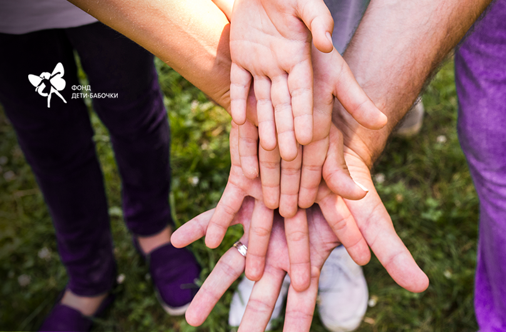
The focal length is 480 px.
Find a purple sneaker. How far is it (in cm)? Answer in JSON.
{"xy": [173, 276], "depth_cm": 94.9}
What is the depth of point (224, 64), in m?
0.702
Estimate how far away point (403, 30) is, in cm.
73.2
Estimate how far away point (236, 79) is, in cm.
65.5
